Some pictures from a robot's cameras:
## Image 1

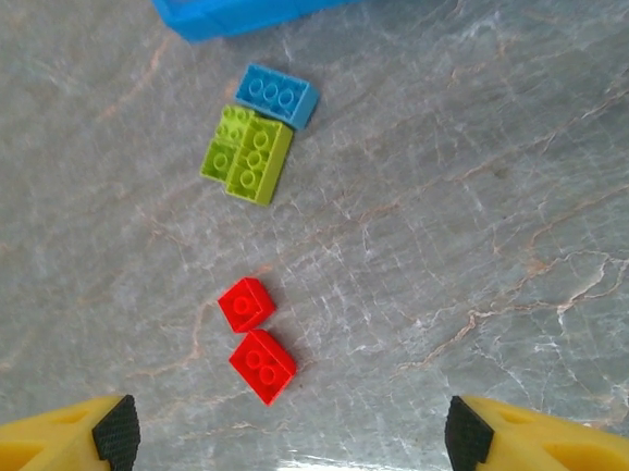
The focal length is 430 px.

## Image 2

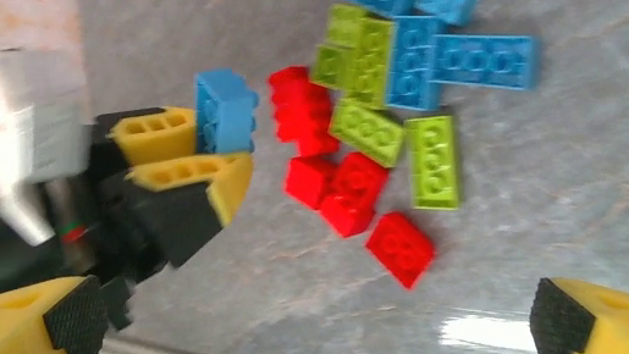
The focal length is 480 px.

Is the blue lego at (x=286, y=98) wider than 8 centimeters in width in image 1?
no
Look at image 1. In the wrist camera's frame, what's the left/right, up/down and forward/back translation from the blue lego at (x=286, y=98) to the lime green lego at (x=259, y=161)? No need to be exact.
2 centimeters left; 5 centimeters down; 0 centimeters forward
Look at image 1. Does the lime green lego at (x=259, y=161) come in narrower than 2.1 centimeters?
no
